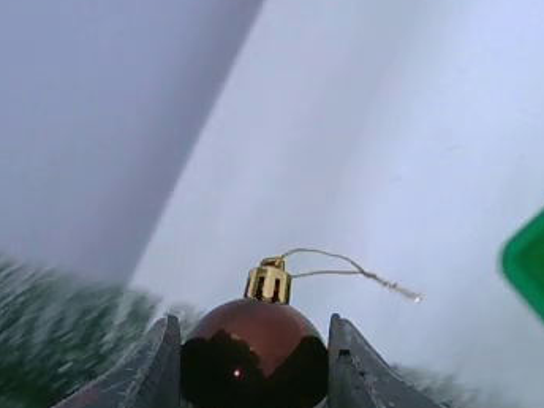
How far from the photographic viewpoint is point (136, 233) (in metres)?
0.84

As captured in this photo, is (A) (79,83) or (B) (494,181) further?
(A) (79,83)

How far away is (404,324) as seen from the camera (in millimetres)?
480

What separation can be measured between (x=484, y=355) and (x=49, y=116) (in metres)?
0.56

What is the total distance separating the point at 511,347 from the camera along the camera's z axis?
1.363ft

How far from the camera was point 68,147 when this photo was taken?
30.16 inches

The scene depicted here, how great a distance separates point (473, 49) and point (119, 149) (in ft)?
1.51

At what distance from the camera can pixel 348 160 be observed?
0.59 m

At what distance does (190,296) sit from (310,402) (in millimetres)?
554

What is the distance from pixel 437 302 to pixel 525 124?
153 millimetres

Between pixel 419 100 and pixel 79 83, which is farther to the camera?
pixel 79 83

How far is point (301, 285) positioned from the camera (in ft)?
1.87

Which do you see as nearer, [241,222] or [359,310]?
[359,310]

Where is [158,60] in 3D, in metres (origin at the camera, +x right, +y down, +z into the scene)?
(-0.146, -0.184, 0.816)

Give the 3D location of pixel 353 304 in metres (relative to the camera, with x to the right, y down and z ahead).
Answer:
(0.069, 0.086, 0.521)

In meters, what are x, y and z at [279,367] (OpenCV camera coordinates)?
(0.002, 0.036, 0.132)

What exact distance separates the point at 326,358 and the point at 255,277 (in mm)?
29

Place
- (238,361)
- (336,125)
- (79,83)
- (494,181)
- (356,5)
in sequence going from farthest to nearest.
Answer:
1. (79,83)
2. (356,5)
3. (336,125)
4. (494,181)
5. (238,361)

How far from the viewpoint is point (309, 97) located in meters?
0.67

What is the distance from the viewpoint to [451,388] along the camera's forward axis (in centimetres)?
43.2

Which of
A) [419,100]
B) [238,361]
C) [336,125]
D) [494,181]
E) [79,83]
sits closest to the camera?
[238,361]

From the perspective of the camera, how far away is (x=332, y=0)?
71.2 centimetres

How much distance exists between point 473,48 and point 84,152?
0.48 m
